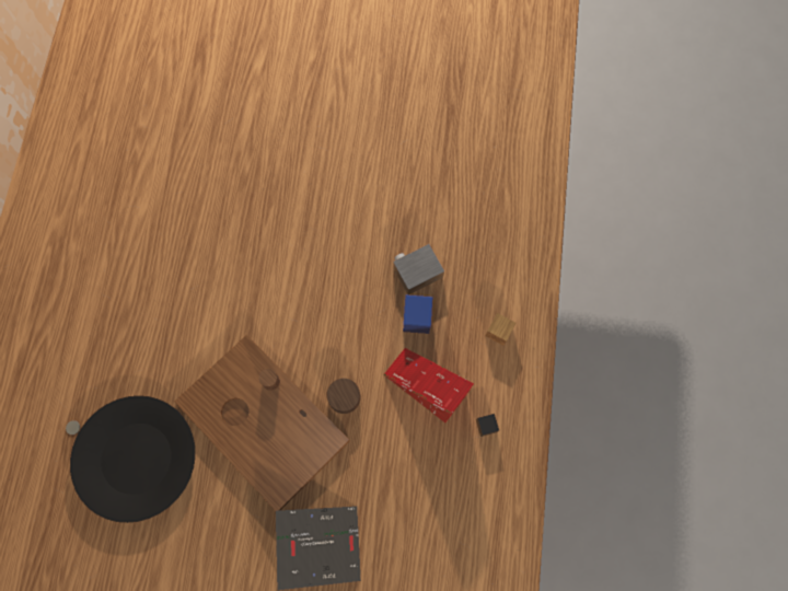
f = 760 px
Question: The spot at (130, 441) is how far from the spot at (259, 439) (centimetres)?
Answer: about 18.9 cm

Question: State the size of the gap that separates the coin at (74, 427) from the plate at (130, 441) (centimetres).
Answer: about 1.9 cm

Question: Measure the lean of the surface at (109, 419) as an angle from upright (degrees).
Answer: about 68°

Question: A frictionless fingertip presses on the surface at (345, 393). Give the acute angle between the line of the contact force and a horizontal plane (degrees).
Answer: about 90°

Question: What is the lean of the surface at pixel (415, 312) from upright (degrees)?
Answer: about 90°

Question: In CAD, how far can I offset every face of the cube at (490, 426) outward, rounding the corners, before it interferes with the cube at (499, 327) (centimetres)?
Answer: about 10.7 cm

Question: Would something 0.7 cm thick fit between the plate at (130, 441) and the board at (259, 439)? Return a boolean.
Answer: false

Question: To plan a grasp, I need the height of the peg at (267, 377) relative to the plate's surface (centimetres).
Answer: about 3.3 cm

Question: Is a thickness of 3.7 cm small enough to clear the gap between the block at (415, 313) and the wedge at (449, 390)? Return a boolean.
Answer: false

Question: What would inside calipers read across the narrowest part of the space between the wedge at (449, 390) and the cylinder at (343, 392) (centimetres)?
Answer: about 4.3 cm

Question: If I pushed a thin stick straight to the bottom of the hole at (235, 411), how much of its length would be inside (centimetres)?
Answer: about 0.7 cm

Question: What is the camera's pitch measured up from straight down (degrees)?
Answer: about 16°

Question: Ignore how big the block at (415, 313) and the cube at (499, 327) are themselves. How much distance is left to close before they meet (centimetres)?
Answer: about 8.4 cm

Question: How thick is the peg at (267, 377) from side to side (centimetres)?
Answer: about 2.6 cm

